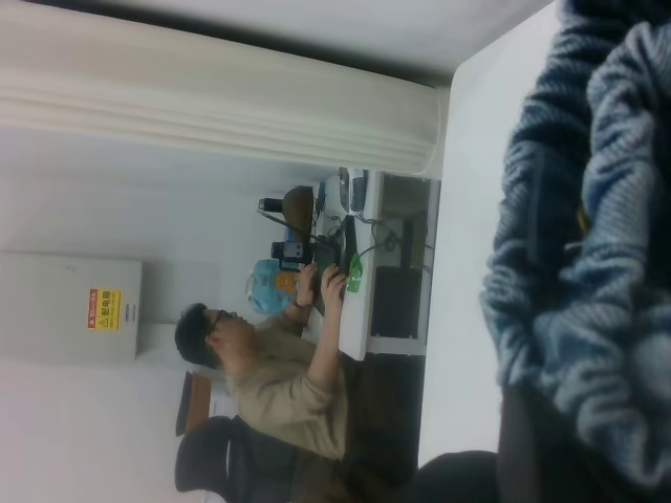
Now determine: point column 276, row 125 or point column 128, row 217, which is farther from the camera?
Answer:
point column 128, row 217
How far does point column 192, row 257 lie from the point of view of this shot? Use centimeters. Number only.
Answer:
295
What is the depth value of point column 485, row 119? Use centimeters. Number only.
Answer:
80
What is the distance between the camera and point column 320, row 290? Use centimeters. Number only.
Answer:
229
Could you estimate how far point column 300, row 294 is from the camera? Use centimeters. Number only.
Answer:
238
